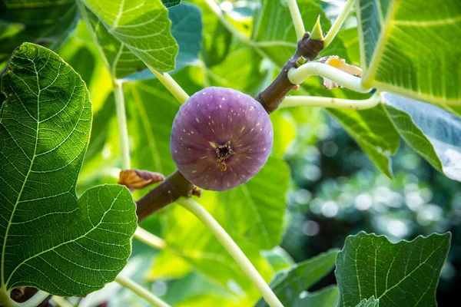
sensor-to-ripe fig at x=220, y=138 distance: 0.353 meters.
breadth of the ripe fig at x=220, y=138: 0.047 meters.
width of the pale green stem at x=331, y=102 in scene: 0.005 meters.
